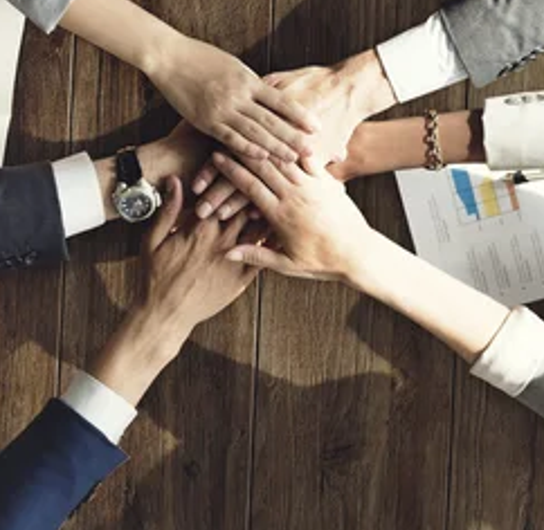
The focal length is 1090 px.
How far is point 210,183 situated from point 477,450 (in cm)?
59

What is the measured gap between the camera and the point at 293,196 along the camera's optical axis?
1544mm

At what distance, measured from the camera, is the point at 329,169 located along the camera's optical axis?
162cm

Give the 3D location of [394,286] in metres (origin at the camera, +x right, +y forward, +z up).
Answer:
(0.17, 1.54, -0.03)

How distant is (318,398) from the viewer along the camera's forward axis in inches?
67.5

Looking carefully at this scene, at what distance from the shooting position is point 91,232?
1716 mm

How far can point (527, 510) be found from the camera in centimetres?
170

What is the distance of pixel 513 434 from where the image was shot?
5.56 ft

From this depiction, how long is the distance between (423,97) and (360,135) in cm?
13

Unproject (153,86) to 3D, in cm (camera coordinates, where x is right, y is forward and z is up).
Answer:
(-18, 169, 28)

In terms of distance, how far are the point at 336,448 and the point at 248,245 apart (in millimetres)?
370

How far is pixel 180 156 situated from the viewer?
1632 millimetres

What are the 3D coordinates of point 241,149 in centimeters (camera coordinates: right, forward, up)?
(-4, 156, 17)

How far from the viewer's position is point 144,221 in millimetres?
1692

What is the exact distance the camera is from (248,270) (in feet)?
5.24

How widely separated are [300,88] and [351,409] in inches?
19.9

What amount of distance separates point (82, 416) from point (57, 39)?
61cm

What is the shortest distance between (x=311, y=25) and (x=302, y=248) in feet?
1.20
